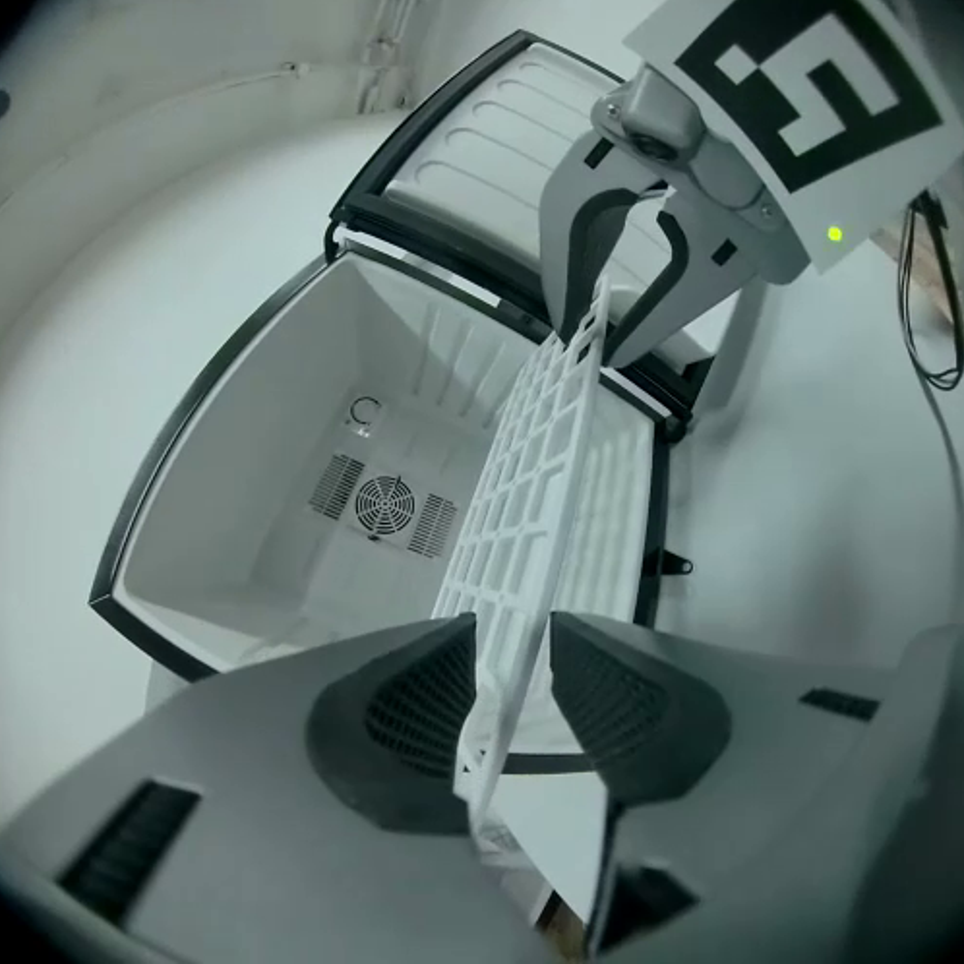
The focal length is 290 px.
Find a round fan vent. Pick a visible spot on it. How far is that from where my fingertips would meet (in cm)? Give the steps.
Where the fingertips would meet: at (530, 600), depth ≈ 11.0 cm
Round fan vent: at (386, 504), depth ≈ 38.4 cm
Forward = object depth − fingertip depth = 38.4 − 11.0 = 27.4 cm
Right of the fingertips ≈ -17.9 cm
Down from the fingertips ≈ -0.1 cm
Straight-line distance = √(forward² + right² + down²) = √(27.4² + (-17.9)² + (-0.1)²) = 32.7 cm
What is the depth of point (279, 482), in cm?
29.4
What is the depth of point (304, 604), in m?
0.301
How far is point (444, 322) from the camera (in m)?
0.298
